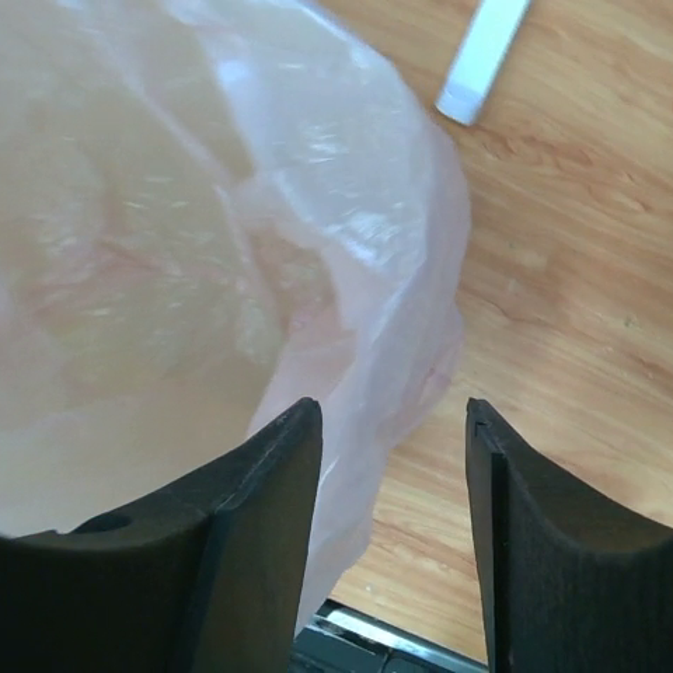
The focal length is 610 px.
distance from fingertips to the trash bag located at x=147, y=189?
0.26 meters.
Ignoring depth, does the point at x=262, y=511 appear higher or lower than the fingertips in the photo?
Lower.
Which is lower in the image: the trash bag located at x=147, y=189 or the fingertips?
The fingertips.
